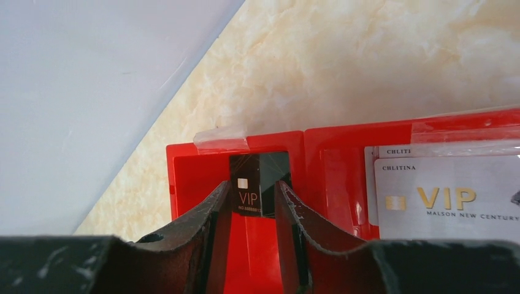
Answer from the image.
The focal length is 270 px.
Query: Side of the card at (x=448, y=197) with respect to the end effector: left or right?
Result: Right
